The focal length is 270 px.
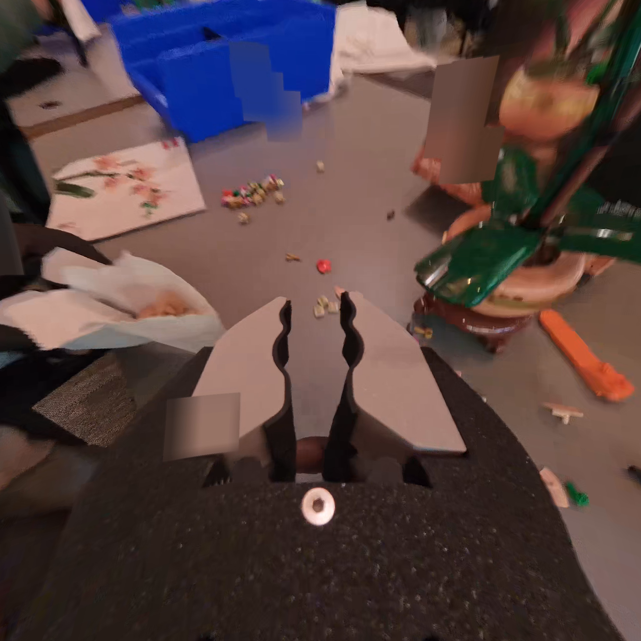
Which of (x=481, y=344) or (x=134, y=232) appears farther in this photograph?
(x=134, y=232)

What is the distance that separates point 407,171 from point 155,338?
34.7 cm

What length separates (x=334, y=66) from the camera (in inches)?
21.22

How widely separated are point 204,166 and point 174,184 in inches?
2.05

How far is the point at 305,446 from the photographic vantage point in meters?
0.174

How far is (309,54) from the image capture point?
1.364 ft

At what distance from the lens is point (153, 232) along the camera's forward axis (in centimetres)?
30.6

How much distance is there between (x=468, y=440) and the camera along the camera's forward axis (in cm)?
6.5

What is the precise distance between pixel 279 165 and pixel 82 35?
0.734 metres

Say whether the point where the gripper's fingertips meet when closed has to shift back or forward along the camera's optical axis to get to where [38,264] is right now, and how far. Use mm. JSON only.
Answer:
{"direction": "forward", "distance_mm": 45}

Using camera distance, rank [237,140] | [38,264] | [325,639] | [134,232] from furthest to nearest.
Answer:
[237,140] > [134,232] > [38,264] > [325,639]

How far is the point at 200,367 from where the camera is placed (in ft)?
0.278

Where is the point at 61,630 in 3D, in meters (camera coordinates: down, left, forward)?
(0.043, 0.036, 0.037)

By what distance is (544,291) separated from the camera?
5.96 inches

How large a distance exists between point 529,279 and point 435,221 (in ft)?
0.533

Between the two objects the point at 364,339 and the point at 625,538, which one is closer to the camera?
the point at 364,339

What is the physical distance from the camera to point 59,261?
188 mm

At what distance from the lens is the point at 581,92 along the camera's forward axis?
7.34 inches

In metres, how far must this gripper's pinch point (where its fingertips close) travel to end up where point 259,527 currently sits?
0.108

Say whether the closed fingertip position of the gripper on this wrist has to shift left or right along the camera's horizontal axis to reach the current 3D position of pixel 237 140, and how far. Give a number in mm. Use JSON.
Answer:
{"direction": "left", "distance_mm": 127}

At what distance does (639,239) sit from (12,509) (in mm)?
487

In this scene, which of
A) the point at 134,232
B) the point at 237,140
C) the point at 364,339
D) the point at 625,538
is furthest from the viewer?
the point at 237,140

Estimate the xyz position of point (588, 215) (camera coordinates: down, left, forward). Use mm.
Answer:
(-56, -144, 145)

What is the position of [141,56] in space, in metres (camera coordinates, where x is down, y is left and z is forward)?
(-0.439, 0.298, 0.447)

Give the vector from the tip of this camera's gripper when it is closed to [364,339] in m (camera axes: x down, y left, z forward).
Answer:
(0.017, -0.017, -0.046)

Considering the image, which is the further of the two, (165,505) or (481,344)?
(481,344)

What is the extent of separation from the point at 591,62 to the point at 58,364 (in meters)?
0.506
